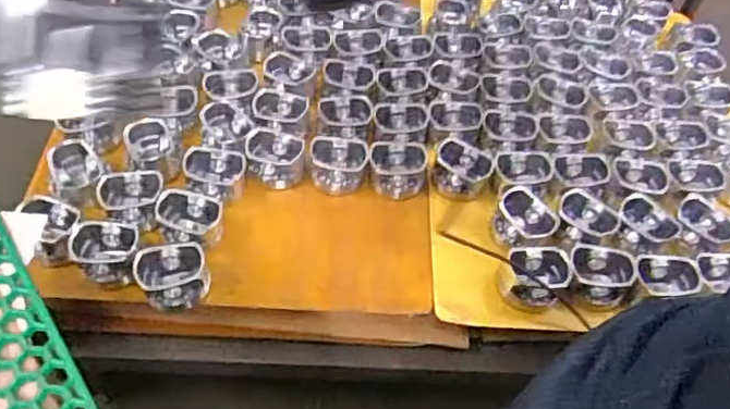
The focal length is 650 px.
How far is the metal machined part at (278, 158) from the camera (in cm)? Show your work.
Edge pixels: (274, 130), (274, 190)
True size ≈ 8.0 cm
Apparent size = 190 - 130 = 60 px
Distance = focal length × true size / apparent size = 650 × 8.0 / 60 = 86.7 cm
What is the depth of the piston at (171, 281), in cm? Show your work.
Edge pixels: (132, 276), (209, 276)
True size ≈ 8.8 cm
Apparent size = 209 - 132 = 77 px
Distance = focal length × true size / apparent size = 650 × 8.8 / 77 = 74.3 cm
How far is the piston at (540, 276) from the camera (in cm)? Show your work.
Edge pixels: (510, 273), (572, 273)
True size ≈ 7.4 cm
Apparent size = 572 - 510 = 62 px
Distance = focal length × true size / apparent size = 650 × 7.4 / 62 = 77.6 cm
